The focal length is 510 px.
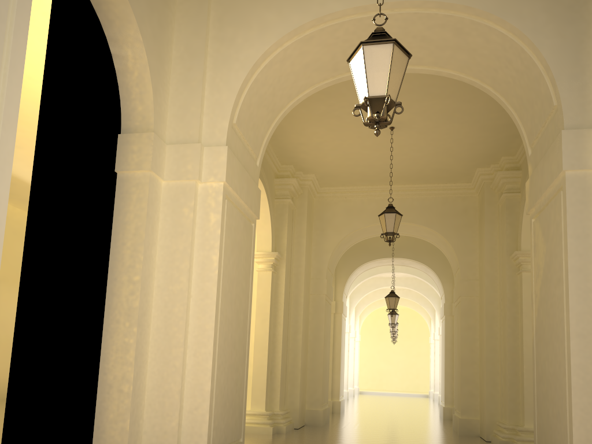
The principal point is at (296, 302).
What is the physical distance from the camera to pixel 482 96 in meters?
9.30

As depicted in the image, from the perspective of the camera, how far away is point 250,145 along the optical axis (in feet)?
21.9

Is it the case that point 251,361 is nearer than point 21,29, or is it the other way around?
point 21,29

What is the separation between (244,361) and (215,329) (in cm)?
120

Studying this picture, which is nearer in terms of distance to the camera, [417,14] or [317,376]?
[417,14]

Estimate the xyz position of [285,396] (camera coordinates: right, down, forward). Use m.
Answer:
(-0.25, 2.34, 12.67)

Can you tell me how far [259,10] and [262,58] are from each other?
0.58m

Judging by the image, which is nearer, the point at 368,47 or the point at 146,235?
the point at 368,47

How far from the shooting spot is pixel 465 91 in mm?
9155

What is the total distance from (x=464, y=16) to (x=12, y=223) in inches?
659

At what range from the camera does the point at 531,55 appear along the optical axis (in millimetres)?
5490

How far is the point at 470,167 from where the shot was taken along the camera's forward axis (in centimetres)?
1250

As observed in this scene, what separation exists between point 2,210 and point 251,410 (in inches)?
383

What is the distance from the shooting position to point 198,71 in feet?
19.4

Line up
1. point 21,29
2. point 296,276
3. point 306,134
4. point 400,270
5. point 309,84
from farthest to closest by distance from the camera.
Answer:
point 400,270
point 296,276
point 306,134
point 309,84
point 21,29

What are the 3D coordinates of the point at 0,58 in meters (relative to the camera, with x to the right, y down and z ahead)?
(-1.48, -1.23, 2.54)

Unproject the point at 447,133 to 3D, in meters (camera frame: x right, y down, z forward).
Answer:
(3.23, -3.60, 10.76)

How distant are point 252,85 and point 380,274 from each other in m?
18.2

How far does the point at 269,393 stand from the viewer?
12.2 m

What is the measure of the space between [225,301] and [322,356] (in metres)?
8.21

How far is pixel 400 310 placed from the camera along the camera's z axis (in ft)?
131

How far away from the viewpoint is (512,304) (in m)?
11.4

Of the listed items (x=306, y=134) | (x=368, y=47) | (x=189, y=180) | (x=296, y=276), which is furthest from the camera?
(x=296, y=276)
